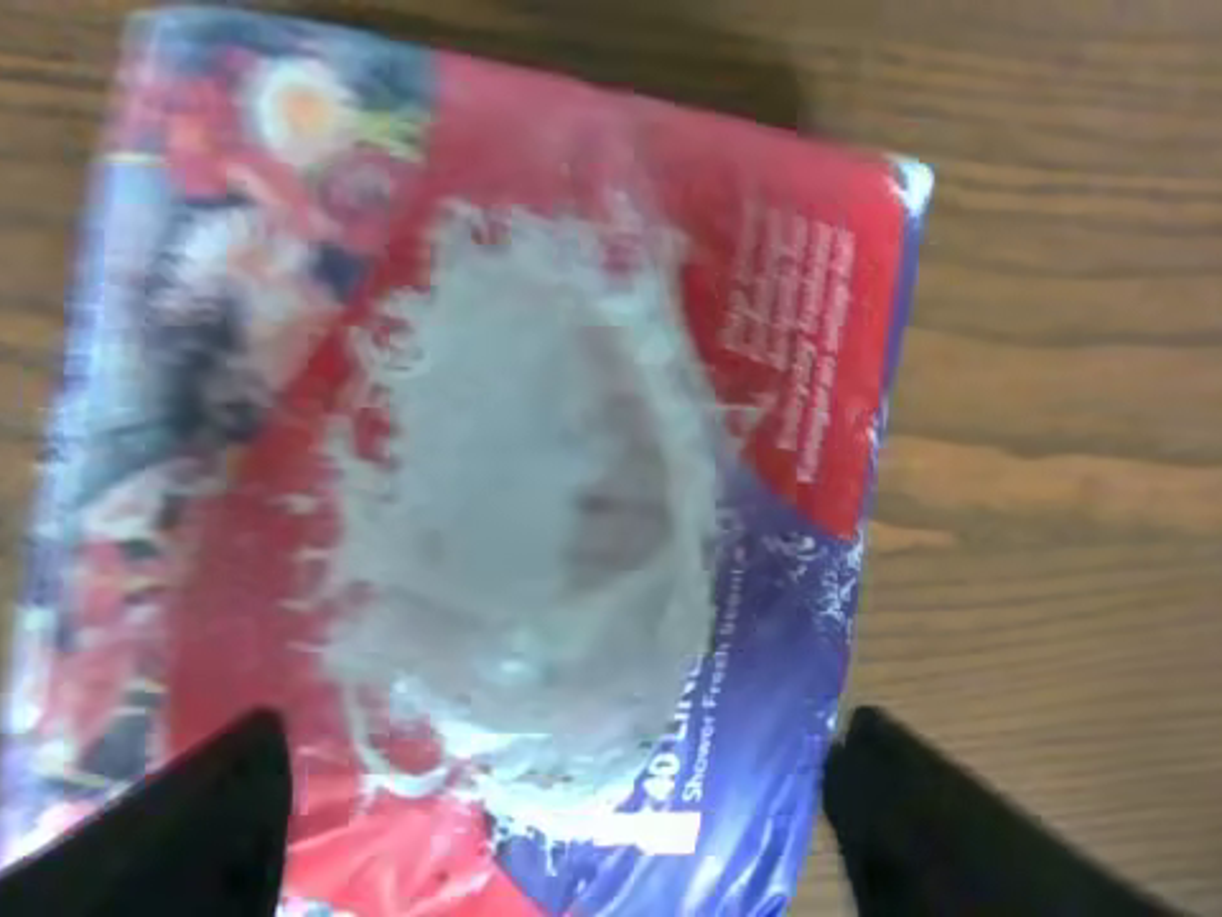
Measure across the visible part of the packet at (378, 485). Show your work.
True size ~ 11.2 cm
Edge pixels: (46, 428), (858, 568)
Size in pixels = sqrt((858 - 46)**2 + (568 - 428)**2) = 824 px
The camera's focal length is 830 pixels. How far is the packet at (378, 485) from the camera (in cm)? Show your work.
Depth = focal length * true size / size in pixels = 830 * 11.2 / 824 = 11.3 cm
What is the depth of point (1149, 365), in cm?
19.6
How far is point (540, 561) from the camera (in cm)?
11.0
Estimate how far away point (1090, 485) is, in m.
0.19
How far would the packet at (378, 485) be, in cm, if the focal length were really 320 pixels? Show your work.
Depth = focal length * true size / size in pixels = 320 * 11.2 / 824 = 4.3 cm
